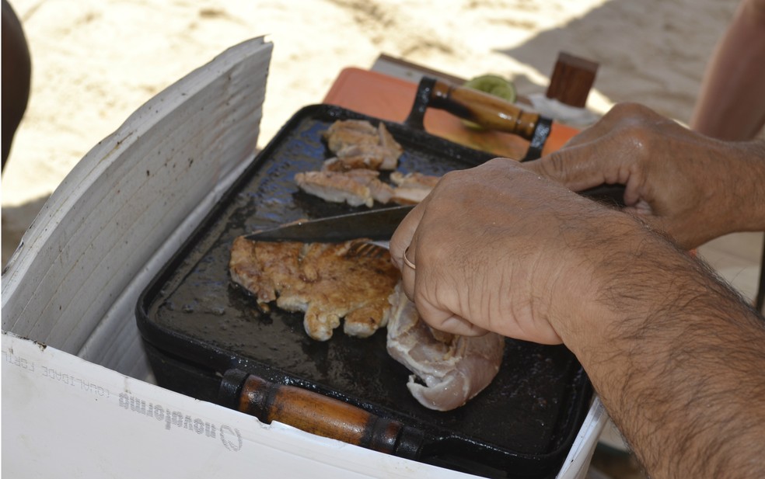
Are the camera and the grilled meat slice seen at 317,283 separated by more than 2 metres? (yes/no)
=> No
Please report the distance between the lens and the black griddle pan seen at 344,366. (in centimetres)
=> 75.7
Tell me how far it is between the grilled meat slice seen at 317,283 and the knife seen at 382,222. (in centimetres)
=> 6.3
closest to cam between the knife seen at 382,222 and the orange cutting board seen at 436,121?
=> knife
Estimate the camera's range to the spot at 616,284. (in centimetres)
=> 60.6
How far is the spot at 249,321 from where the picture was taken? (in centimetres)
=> 77.4
